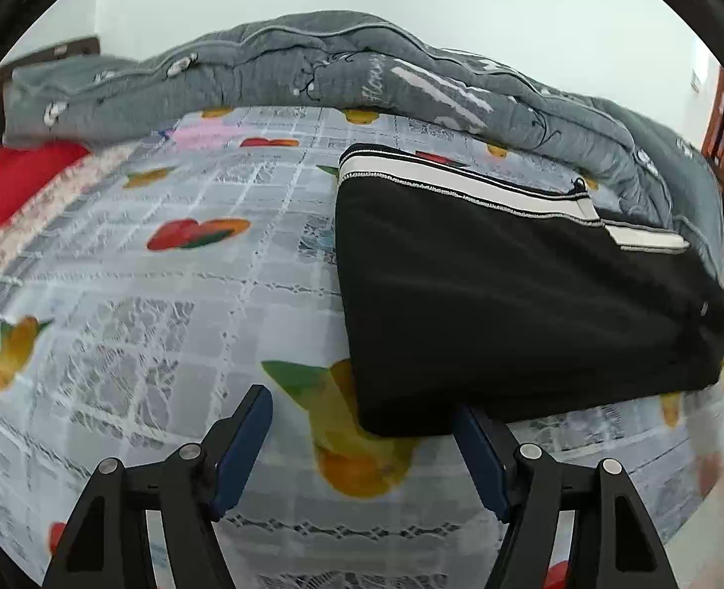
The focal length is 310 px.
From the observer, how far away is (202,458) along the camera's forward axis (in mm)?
66

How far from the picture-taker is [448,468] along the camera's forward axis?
0.109m

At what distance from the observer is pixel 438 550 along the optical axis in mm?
85

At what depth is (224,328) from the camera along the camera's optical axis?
14.3 centimetres

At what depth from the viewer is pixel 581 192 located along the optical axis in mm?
269

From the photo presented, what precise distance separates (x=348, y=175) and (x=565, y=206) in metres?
0.222

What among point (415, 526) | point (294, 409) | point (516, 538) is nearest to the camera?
point (516, 538)

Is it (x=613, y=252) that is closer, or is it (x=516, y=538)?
(x=516, y=538)

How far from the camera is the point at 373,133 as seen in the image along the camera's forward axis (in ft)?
1.380

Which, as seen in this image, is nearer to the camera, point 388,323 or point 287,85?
point 388,323

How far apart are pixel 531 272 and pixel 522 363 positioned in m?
0.078

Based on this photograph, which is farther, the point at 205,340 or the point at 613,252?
the point at 613,252

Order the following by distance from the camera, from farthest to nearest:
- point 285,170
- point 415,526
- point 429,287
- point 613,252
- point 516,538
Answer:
point 285,170
point 613,252
point 429,287
point 415,526
point 516,538

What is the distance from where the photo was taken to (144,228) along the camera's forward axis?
0.657ft

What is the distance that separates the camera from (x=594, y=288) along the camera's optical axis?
172 mm

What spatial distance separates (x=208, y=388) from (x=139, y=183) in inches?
11.14

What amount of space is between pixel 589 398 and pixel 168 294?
245 millimetres

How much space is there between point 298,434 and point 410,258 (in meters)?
0.105

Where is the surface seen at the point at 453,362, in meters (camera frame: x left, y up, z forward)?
(-0.037, -0.027, 0.118)

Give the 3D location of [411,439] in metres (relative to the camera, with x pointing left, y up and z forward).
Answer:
(-0.021, -0.061, 0.117)

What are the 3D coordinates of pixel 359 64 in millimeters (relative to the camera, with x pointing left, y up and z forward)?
(3, 383, 403)

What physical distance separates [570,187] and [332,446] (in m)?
0.597

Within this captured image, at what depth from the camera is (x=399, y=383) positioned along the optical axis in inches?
4.44
